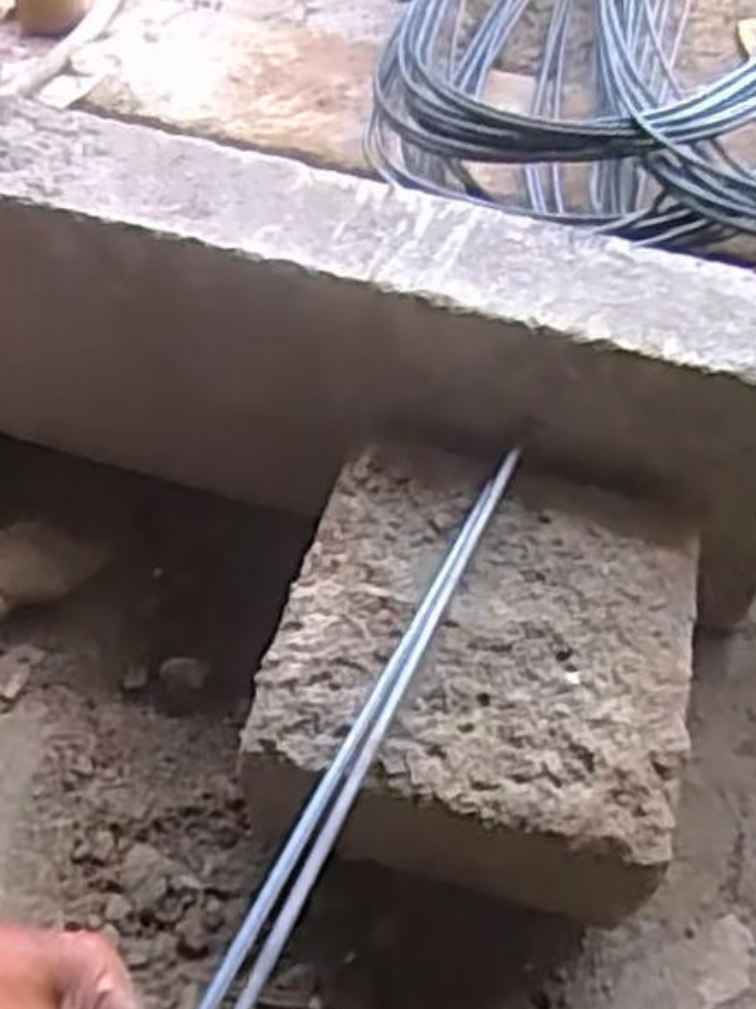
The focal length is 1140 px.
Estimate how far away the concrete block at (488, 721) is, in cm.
59.8
